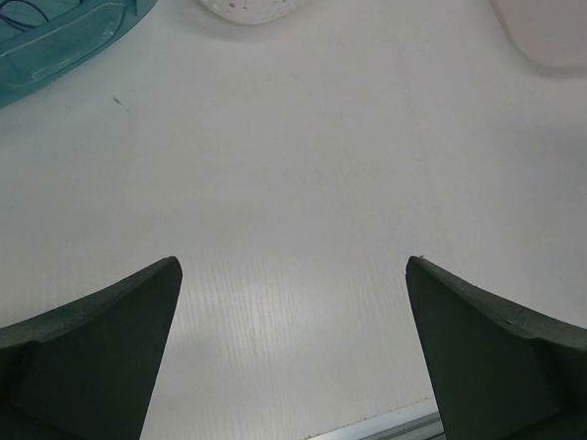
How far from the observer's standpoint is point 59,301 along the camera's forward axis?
9.74 inches

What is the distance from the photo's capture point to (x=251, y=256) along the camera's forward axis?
0.31m

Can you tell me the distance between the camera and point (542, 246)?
0.45 meters

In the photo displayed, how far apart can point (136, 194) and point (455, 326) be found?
0.805ft

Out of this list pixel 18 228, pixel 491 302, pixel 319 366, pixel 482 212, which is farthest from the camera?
pixel 482 212

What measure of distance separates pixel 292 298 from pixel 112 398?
0.22 meters

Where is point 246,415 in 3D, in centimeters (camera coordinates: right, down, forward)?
(-3.4, 13.9, 27.3)

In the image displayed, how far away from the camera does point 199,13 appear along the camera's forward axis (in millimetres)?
350

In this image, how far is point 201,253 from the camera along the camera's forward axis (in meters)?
0.29

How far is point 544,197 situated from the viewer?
0.48m

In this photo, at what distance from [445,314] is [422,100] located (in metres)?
0.38

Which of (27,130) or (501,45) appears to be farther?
(501,45)

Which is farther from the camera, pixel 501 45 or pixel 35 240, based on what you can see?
pixel 501 45

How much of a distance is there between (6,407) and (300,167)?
300 millimetres

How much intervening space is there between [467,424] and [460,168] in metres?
0.38

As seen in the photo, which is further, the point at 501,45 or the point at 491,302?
the point at 501,45

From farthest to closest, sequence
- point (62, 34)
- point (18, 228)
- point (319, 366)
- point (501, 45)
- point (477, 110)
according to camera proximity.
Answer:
point (501, 45), point (477, 110), point (319, 366), point (18, 228), point (62, 34)

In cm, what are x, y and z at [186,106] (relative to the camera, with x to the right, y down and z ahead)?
(-8.8, -9.4, 32.0)

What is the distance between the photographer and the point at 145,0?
24.6cm

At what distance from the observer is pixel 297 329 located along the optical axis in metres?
0.30

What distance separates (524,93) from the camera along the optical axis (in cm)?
52.2

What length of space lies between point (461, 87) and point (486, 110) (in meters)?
0.04

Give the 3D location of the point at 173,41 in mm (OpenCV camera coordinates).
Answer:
(-104, -153, 332)
